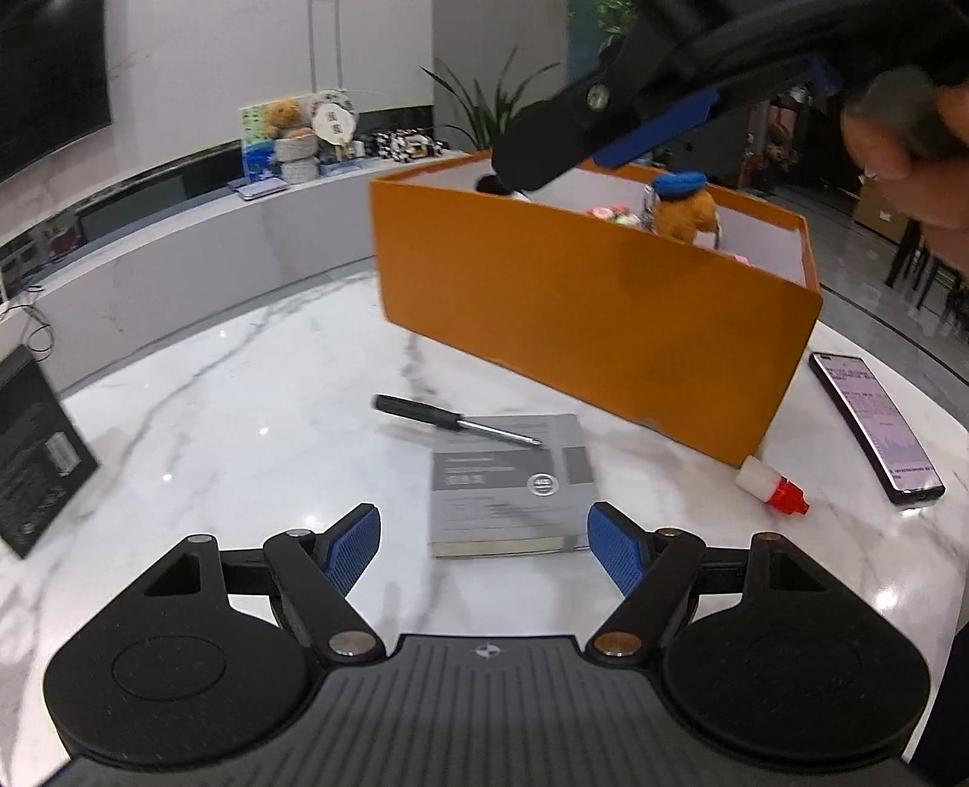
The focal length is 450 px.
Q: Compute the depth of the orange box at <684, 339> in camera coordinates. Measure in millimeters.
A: 219 millimeters, roughly.
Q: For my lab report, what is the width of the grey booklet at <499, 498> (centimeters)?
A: Close to 7.9 centimeters.
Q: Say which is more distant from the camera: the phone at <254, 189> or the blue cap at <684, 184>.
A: The phone is the more distant one.
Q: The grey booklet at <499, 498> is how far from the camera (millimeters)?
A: 208 millimeters or so.
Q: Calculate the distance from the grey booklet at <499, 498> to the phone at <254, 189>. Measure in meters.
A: They're about 1.432 meters apart.
